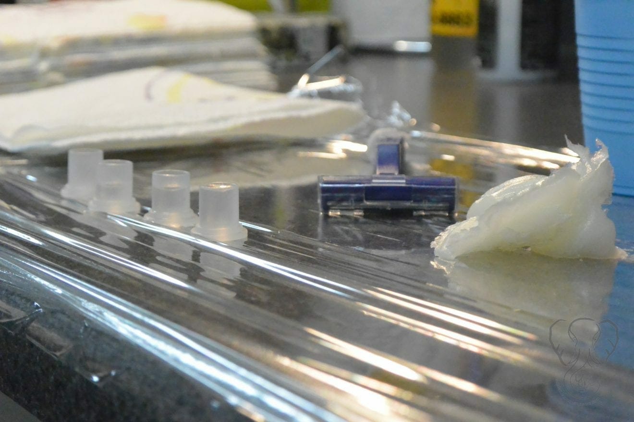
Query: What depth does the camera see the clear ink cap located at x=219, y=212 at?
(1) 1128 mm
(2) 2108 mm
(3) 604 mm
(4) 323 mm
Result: (4)
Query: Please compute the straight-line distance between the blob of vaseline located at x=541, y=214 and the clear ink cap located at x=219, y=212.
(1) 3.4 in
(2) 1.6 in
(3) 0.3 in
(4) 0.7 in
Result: (1)
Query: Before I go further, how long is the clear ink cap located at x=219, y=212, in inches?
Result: 0.6 in
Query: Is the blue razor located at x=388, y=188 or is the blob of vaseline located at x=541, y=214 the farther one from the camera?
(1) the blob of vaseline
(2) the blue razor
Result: (2)
